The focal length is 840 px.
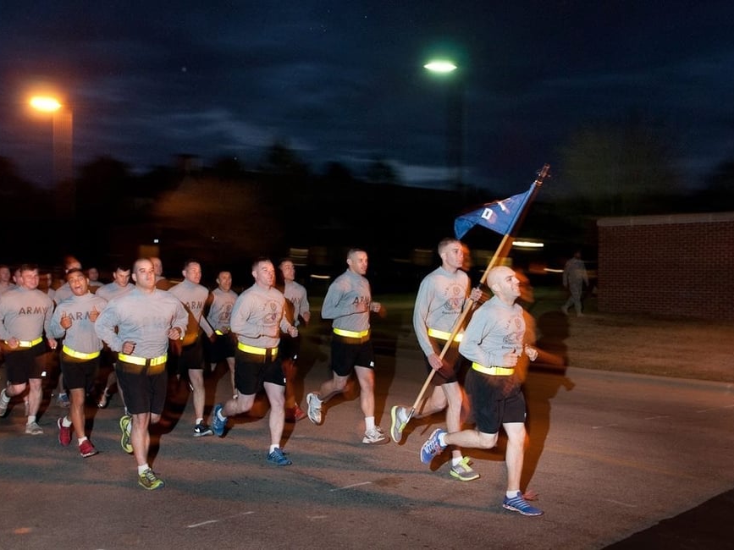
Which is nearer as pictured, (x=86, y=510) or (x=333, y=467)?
(x=86, y=510)

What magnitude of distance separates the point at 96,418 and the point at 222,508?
4113 millimetres

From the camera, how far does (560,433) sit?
28.8ft

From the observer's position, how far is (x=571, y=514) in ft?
19.6

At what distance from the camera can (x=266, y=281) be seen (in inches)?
303

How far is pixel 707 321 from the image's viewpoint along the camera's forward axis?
19344mm

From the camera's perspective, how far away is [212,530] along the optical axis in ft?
18.3

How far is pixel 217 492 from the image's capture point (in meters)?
6.50

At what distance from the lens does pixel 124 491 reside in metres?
6.56

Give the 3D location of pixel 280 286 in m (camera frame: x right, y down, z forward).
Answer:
(-1.18, 0.16, 11.48)

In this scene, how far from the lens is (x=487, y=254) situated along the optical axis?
4117 cm

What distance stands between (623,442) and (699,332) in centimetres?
1018

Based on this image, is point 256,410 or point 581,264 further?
point 581,264

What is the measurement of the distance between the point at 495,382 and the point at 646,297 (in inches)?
648

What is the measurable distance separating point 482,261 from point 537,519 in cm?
3559

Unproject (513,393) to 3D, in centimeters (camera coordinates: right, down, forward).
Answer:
(106, 86, 610)

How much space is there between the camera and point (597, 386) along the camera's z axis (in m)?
12.6

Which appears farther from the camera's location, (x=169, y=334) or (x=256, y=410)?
(x=256, y=410)

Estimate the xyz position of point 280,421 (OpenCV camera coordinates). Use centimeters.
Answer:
(-77, 130, 746)

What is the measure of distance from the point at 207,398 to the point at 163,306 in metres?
4.58

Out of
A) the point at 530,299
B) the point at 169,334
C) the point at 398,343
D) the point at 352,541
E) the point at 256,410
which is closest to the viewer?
the point at 352,541

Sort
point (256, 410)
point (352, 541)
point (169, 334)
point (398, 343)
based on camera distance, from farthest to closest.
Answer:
point (398, 343)
point (256, 410)
point (169, 334)
point (352, 541)

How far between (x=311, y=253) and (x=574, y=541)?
32456 millimetres
